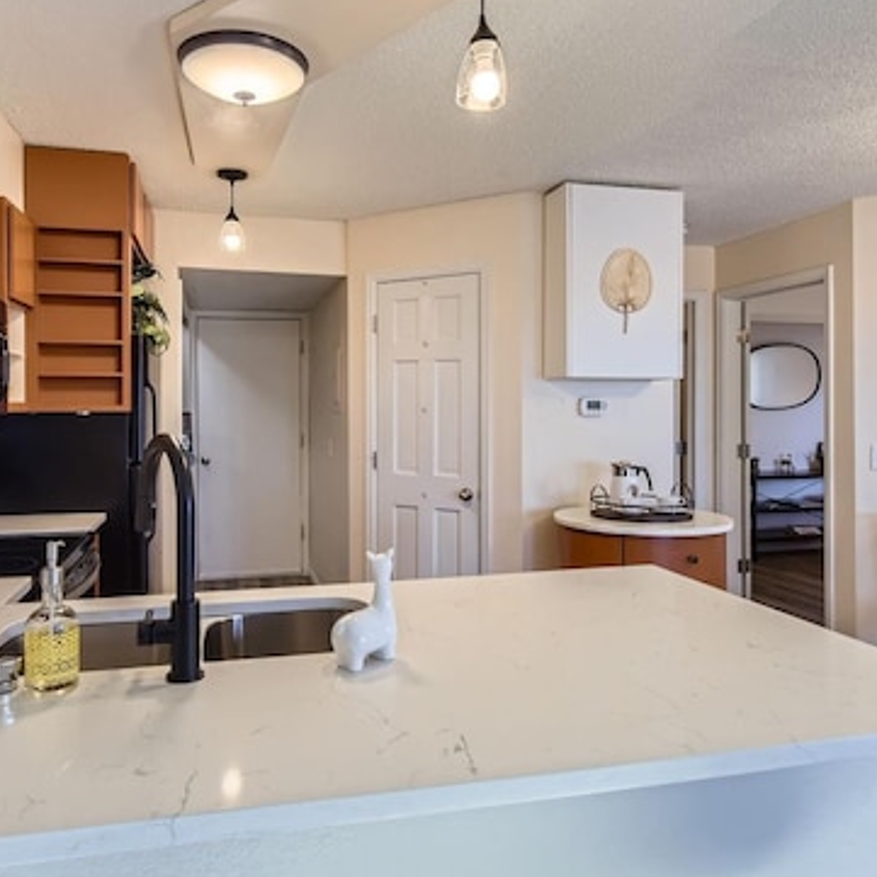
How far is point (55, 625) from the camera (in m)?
1.045
